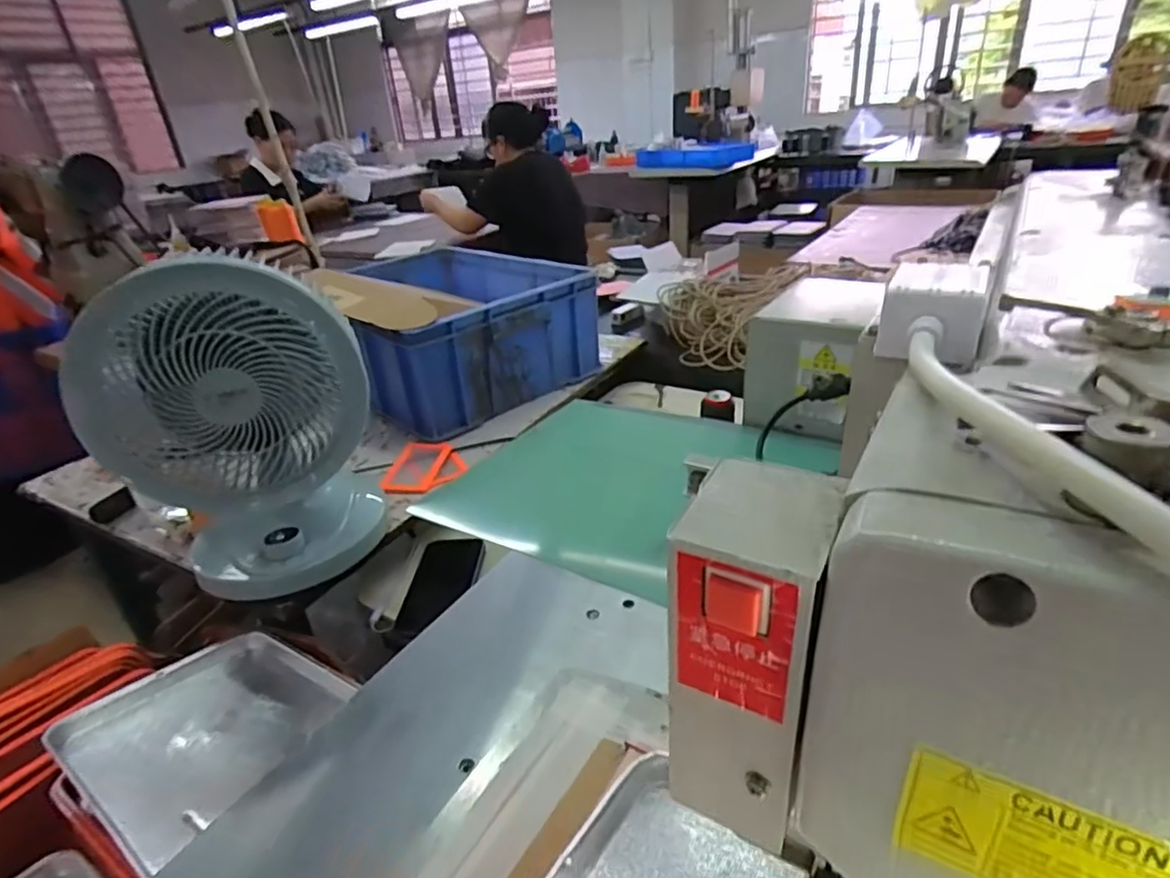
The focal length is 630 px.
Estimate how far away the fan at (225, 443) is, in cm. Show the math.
Edge pixels: (223, 253), (223, 599)
Real span ~ 32.7 cm
Span in pixels = 599 - 253 = 346 px
Distance from the camera = focal length * real span / span in pixels = 630 * 32.7 / 346 = 59.5 cm
